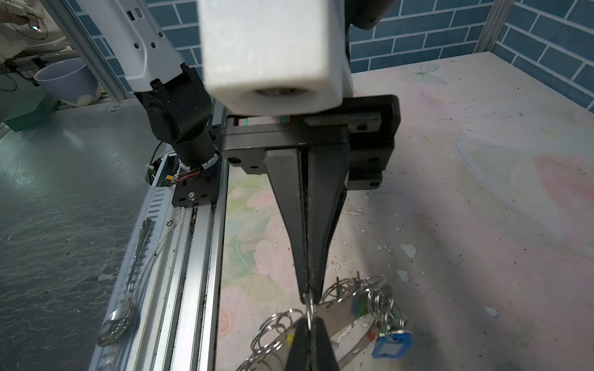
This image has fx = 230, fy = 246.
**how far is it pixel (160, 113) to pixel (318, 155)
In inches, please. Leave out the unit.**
11.6

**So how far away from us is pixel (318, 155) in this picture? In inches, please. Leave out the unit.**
4.5

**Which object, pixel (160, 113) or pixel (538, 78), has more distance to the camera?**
pixel (538, 78)

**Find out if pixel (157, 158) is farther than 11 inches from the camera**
yes

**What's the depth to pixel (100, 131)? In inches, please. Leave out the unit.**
21.5

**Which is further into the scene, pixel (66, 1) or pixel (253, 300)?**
pixel (66, 1)

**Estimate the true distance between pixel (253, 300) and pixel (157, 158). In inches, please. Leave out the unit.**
13.3

